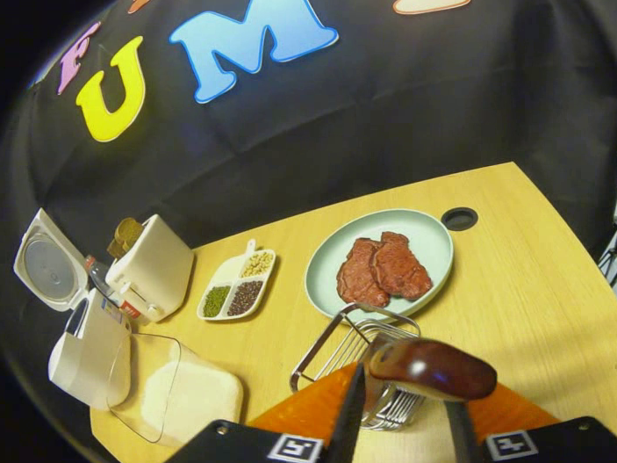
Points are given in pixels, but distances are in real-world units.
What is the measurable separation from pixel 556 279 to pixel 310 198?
0.56m

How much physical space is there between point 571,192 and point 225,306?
0.77 m

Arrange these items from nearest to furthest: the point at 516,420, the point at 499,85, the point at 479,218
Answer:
the point at 516,420 < the point at 479,218 < the point at 499,85

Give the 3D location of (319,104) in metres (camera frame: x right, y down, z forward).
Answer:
(0.003, -0.299, 0.544)

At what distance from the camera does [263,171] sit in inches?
26.11

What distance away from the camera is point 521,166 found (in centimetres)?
48.3

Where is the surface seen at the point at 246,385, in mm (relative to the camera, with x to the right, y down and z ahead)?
(-101, 222, 320)

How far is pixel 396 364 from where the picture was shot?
0.262ft

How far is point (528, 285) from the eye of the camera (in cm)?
23.0

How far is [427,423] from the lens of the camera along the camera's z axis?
0.588 ft

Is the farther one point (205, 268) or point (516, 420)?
point (205, 268)

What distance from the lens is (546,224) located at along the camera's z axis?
27.5 cm

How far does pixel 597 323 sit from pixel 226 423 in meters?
0.31

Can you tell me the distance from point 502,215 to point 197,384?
1.734 ft

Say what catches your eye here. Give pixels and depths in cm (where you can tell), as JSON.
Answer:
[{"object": "rice box", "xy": [179, 392]}, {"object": "cooker", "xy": [87, 347]}, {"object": "wooden spoon", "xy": [434, 370], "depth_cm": 7.0}, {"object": "wire chopstick holder", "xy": [355, 352]}]

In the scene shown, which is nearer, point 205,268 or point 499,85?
point 499,85

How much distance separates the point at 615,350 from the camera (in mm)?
114

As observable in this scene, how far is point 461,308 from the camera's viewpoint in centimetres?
25.9
